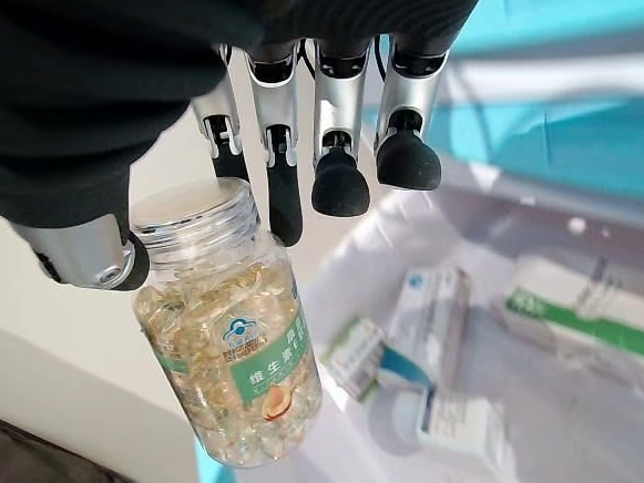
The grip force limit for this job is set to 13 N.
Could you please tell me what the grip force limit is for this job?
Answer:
13 N
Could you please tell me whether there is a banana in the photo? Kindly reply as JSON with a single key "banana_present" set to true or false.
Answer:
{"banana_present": false}
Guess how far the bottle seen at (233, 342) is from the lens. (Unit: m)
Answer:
0.106 meters
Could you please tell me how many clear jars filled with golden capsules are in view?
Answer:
Just one
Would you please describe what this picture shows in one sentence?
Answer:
A robotic hand with black and silver fingers is beside a clear jar of golden capsules with a green label, with several small boxes lying in a pale container behind it.
